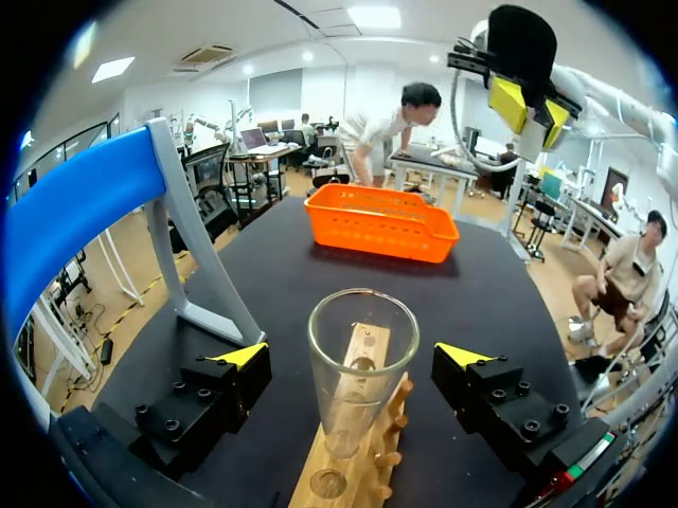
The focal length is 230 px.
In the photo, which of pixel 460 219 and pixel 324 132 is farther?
pixel 324 132

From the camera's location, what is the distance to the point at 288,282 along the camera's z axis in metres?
0.358

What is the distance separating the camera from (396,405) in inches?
7.23

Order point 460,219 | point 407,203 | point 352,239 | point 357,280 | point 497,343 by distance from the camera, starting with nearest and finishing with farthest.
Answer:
1. point 497,343
2. point 357,280
3. point 352,239
4. point 407,203
5. point 460,219

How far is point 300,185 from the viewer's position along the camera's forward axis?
321.1 cm

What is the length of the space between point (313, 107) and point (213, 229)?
15.711 ft

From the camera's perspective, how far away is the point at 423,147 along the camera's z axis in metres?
2.835

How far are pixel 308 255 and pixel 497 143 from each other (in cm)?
555.6

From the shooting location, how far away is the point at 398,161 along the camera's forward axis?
4.913ft

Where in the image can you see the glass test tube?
(360, 350)

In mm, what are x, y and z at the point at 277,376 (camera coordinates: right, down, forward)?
(-84, 128, 226)

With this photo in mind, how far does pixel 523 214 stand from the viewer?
3106mm

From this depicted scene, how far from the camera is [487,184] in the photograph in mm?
3986

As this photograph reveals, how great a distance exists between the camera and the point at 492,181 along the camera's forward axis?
3863 millimetres

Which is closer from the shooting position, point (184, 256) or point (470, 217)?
point (184, 256)

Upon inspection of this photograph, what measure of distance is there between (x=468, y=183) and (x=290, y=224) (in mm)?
4634

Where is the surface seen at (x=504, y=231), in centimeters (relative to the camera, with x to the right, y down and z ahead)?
(163.8, -35.6, 195.6)

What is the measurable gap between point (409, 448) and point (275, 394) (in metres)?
0.153
